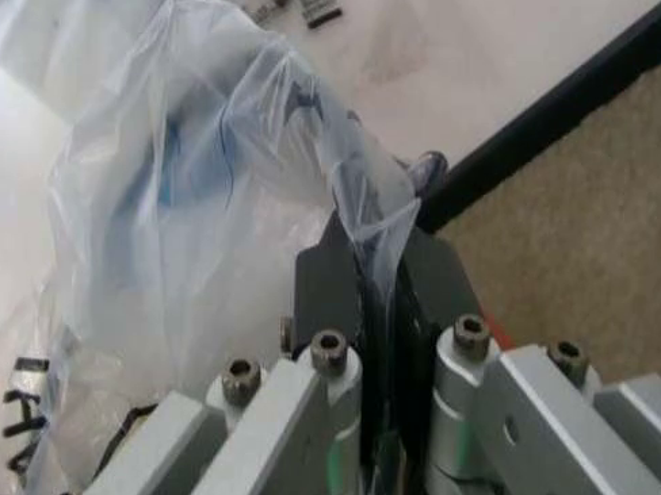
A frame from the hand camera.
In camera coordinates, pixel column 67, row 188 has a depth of 7 inches.
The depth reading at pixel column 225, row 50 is 6 inches.
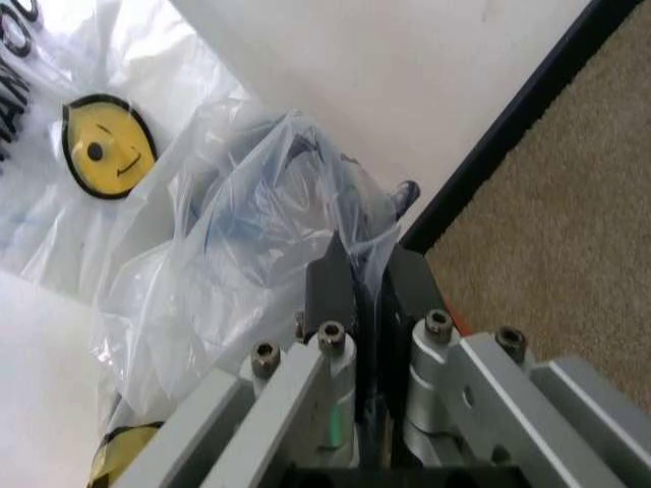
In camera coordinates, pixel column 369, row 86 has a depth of 15 inches.
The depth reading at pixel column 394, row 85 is 15 inches.
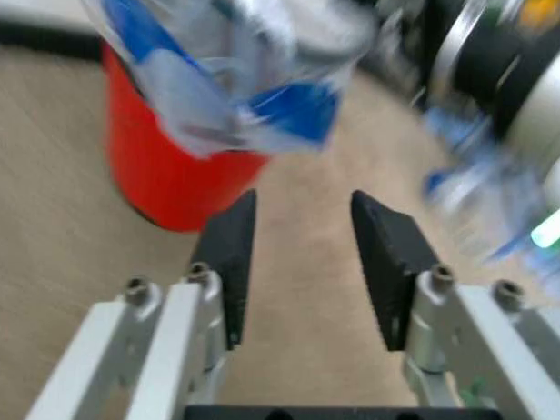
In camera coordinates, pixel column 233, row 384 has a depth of 16 inches.
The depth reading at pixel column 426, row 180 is 36 inches.
